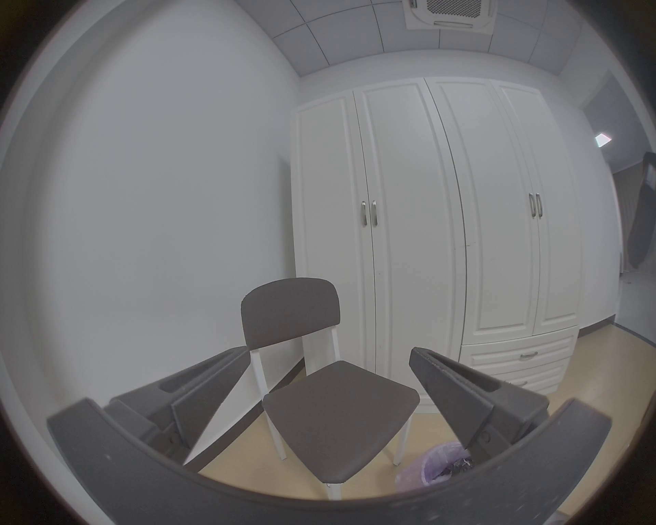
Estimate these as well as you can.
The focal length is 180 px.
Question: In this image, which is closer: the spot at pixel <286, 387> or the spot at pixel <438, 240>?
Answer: The spot at pixel <286, 387> is the nearer one.

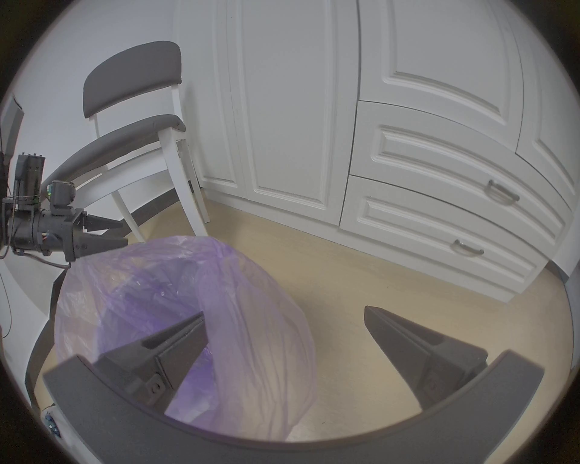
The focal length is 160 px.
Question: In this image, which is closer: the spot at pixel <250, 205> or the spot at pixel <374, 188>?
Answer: The spot at pixel <374, 188> is the nearer one.

